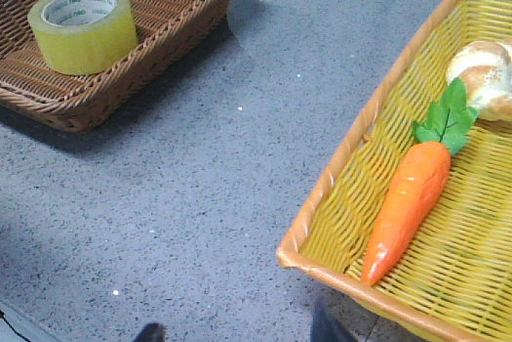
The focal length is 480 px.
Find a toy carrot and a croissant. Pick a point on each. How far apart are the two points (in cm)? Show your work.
Toy carrot: at (406, 208), depth ≈ 35.7 cm
Croissant: at (494, 67), depth ≈ 42.2 cm
Gap across the image ≈ 15.9 cm
Depth gap = 42.2 − 35.7 = 6.5 cm
Straight-line distance = √(gap across the image² + depth gap²) = √(15.9² + 6.5²) = 17.2 cm
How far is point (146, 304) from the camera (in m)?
0.360
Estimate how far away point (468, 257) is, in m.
0.362
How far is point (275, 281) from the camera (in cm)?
36.6
